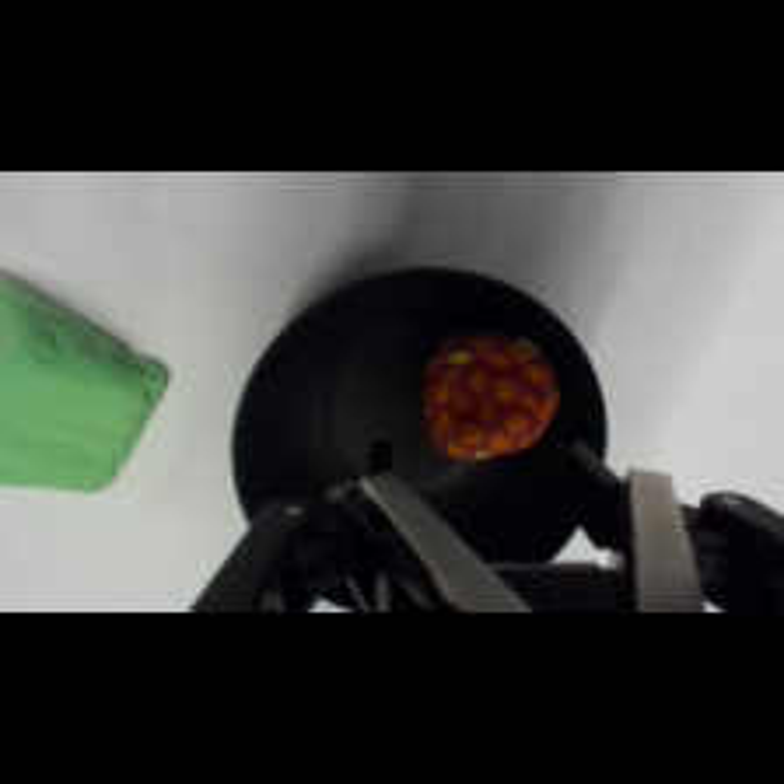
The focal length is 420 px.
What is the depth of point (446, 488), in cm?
26.0
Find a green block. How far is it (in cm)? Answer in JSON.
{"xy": [71, 393], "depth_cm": 19.9}
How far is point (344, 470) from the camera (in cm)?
25.1
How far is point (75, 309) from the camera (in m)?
0.22
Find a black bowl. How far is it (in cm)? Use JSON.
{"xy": [299, 393], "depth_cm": 22.1}
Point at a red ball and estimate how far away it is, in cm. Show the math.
Position in the image: (491, 397)
Endpoints: (425, 397), (558, 397)
Size in the image = 558 − 425 = 133 px
Physical size ≈ 6.2 cm
Depth = focal length × physical size / size in the image = 420 × 6.2 / 133 = 19.6 cm
